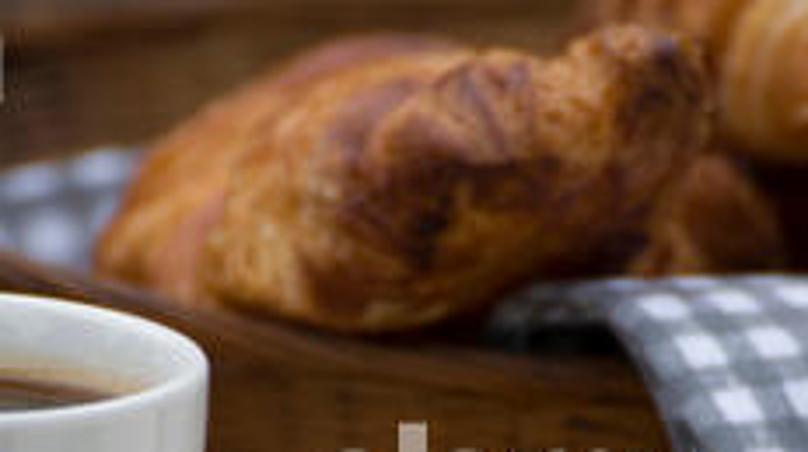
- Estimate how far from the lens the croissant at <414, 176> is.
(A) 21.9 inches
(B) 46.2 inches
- (A) 21.9 inches
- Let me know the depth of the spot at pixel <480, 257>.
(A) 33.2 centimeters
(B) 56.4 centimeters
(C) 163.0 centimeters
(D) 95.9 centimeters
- (B) 56.4 centimeters
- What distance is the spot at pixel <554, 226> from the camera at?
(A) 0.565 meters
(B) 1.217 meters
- (A) 0.565 meters
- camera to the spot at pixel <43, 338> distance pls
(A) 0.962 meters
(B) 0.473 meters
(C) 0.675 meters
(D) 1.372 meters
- (B) 0.473 meters
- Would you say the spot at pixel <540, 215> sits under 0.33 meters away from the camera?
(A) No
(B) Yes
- (A) No
